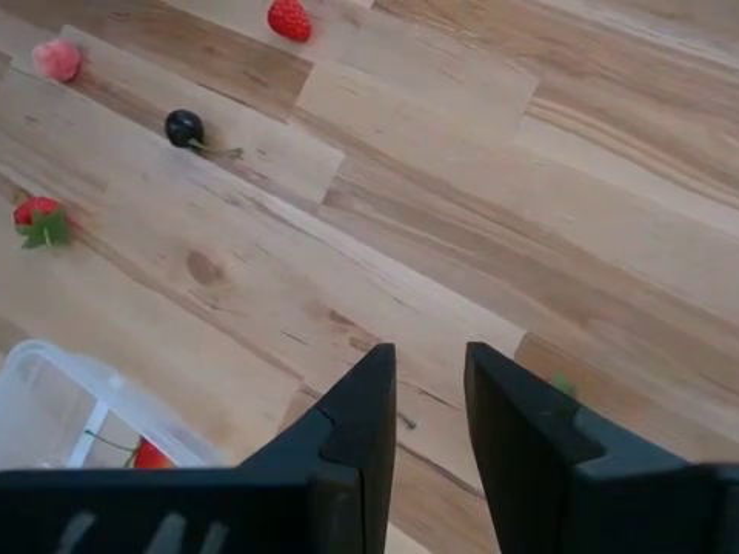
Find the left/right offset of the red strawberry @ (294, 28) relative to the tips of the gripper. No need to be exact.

7 centimetres left

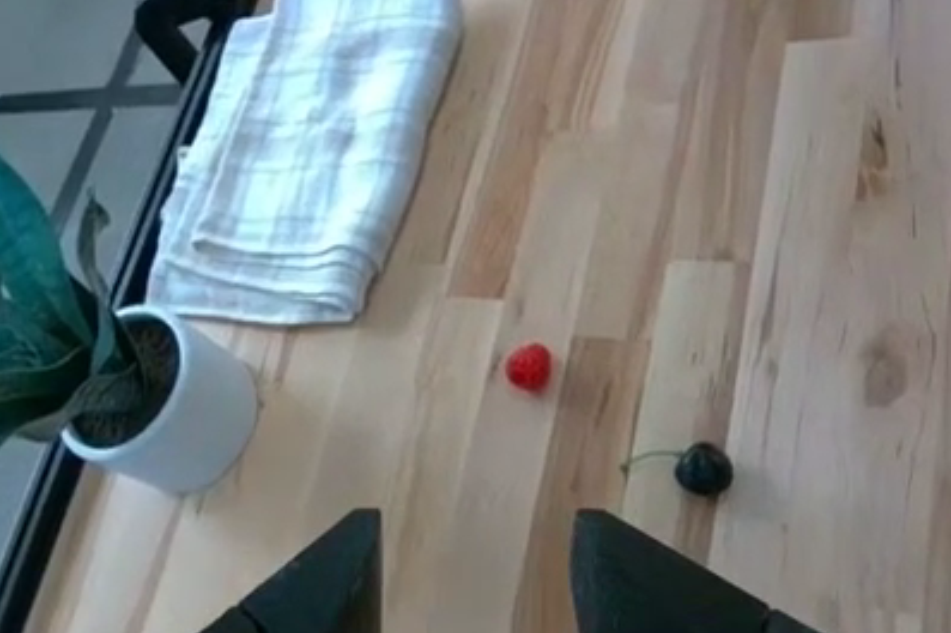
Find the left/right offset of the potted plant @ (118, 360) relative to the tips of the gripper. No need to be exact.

17 centimetres left

